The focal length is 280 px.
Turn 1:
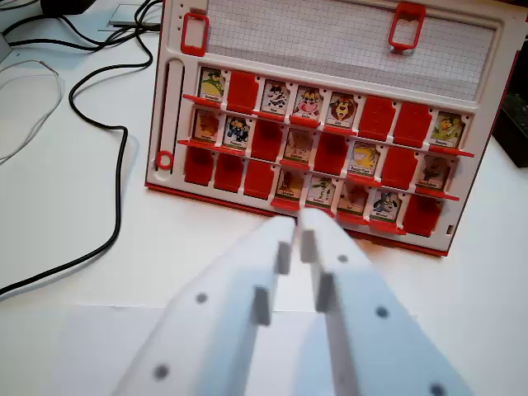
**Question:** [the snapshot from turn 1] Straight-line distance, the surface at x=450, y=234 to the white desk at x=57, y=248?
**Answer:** It comes to 362 millimeters.

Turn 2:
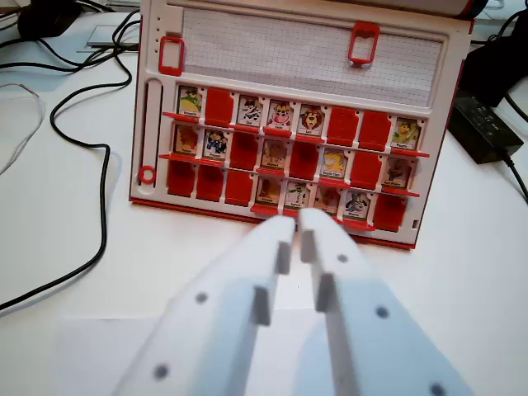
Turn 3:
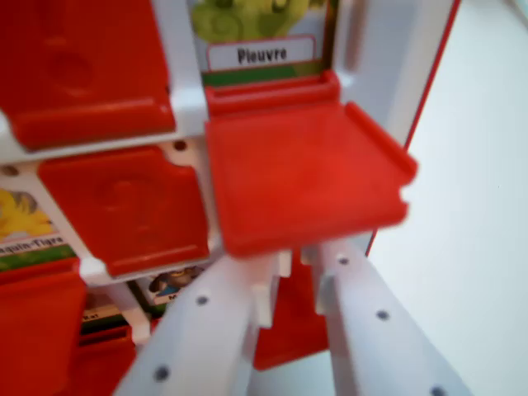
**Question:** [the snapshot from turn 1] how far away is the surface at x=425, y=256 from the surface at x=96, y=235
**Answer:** They're about 315 millimeters apart.

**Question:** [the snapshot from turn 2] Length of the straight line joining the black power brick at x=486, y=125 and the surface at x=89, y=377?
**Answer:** My estimate is 513 millimeters.

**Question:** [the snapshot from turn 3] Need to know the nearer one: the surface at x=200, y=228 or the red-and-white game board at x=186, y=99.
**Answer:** The nearer one is the red-and-white game board at x=186, y=99.

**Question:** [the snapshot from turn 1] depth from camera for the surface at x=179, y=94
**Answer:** Looks like 272 millimeters.

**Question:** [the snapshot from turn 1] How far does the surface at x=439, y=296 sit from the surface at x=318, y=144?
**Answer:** They're about 175 millimeters apart.

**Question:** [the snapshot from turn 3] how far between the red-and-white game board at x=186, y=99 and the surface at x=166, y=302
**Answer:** My estimate is 81 millimeters.

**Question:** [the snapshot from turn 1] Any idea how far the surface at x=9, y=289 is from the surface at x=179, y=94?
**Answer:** I'd say 219 millimeters.

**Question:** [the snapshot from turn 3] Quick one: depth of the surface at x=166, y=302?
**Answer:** It's about 103 millimeters away.

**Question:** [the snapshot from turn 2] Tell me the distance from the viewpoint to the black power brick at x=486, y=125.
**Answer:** The camera is 381 millimeters from the black power brick at x=486, y=125.

